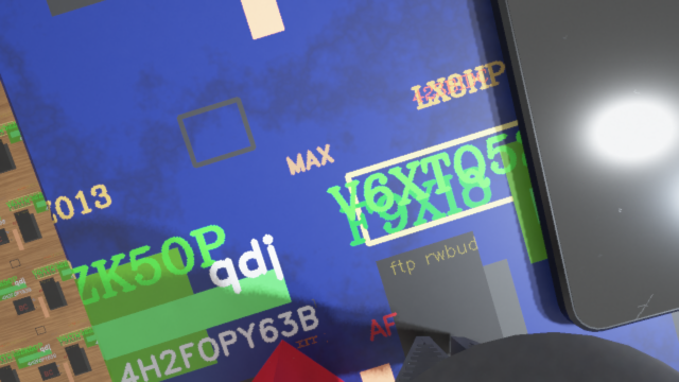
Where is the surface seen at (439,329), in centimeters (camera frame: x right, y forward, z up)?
(3.3, 14.8, -4.5)

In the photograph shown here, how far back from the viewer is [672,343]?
15.1 cm

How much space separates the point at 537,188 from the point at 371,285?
0.060 meters

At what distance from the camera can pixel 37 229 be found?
1068 millimetres

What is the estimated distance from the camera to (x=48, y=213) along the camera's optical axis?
1066 mm

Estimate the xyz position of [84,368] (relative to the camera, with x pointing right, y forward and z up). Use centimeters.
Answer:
(-62.1, 109.8, -43.3)

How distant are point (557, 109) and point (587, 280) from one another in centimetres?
5.4

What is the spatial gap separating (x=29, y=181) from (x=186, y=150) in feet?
3.751

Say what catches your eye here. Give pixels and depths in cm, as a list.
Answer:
- phone (601,149): 13.7 cm

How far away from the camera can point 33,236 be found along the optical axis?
1069mm

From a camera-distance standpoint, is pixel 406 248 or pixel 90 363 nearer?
pixel 406 248

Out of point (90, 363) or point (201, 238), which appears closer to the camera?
point (201, 238)

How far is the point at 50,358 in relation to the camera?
1.093 meters

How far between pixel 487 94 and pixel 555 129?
2.3 cm

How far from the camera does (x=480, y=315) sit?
0.148m

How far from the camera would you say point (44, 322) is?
1086mm

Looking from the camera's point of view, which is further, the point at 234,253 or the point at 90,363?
the point at 90,363

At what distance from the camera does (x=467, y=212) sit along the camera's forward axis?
5.72 inches
